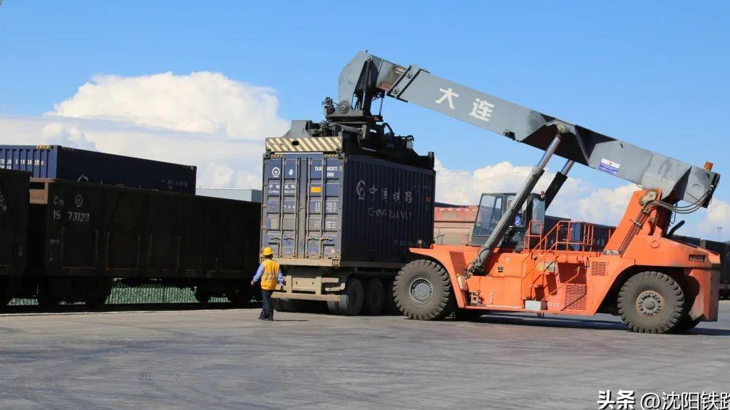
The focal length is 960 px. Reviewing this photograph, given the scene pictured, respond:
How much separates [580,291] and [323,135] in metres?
7.25

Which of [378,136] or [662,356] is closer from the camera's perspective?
[662,356]

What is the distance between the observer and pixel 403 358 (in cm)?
1306

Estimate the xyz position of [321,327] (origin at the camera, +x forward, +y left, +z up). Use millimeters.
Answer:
(18307, 825, -2347)

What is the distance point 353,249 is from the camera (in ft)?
73.0

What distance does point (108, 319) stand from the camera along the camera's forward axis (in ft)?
60.5

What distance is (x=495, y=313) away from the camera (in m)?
27.5

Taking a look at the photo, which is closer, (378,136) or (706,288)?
(706,288)

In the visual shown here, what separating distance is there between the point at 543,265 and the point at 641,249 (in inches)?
78.0

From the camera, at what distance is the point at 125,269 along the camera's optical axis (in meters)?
23.4

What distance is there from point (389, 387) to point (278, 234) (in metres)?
12.5

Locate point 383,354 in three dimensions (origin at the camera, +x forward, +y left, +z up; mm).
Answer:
(13477, -256, -2110)

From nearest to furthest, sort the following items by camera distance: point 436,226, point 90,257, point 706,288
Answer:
point 706,288
point 90,257
point 436,226

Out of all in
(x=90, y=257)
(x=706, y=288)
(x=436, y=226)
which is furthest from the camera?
(x=436, y=226)

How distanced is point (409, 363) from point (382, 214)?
11176 mm

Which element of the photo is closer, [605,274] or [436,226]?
[605,274]

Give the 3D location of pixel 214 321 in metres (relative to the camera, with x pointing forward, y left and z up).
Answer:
(18.91, 2.98, -2.31)

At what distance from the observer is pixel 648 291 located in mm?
18759

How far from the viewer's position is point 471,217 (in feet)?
125

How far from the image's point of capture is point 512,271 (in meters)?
20.2

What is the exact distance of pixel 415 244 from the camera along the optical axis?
82.6 ft

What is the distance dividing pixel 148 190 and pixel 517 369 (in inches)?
574

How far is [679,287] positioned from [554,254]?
253 centimetres
